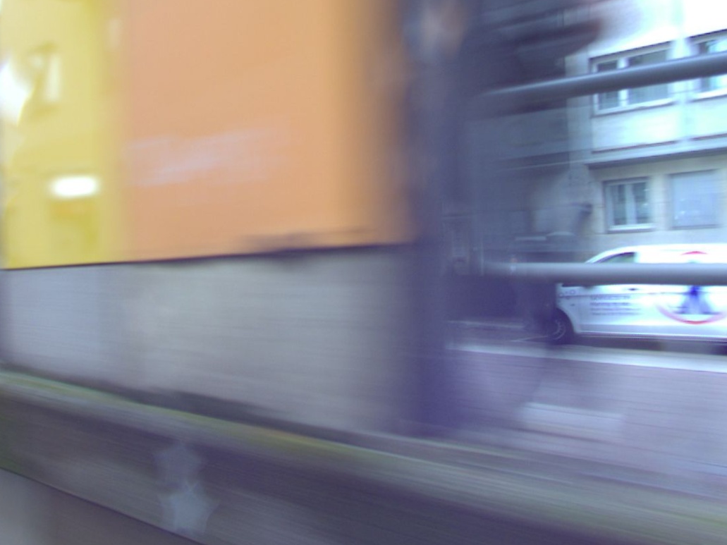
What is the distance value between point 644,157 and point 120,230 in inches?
65.4

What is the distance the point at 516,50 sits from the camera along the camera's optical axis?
1.84 meters

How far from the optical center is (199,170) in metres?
2.01

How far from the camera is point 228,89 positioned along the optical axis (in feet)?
7.28

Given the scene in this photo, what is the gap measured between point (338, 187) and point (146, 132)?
2.54 feet

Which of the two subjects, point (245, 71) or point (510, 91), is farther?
point (245, 71)

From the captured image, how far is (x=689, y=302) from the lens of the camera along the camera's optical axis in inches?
63.7

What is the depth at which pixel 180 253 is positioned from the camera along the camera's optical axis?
2.21 metres

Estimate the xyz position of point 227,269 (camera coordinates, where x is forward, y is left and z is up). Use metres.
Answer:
(2.00, 0.39, 0.01)

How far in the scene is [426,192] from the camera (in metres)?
1.75

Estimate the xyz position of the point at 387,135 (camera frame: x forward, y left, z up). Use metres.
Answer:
(1.92, -0.06, 0.36)

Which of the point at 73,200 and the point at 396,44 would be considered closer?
the point at 396,44

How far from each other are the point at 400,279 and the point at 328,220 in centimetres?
27

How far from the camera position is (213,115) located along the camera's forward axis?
1.99 metres

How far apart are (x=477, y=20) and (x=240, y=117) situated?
800mm

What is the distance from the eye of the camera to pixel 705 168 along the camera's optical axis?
1.49 metres

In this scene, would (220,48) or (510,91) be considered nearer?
(510,91)

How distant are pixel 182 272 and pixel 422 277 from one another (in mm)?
785

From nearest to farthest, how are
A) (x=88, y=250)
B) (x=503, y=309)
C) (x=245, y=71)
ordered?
(x=245, y=71) → (x=503, y=309) → (x=88, y=250)

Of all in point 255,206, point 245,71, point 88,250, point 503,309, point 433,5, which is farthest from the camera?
point 88,250

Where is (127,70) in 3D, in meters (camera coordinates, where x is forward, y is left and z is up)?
(2.48, 0.87, 0.72)

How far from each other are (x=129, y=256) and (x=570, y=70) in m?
1.48

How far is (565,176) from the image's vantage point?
174 centimetres
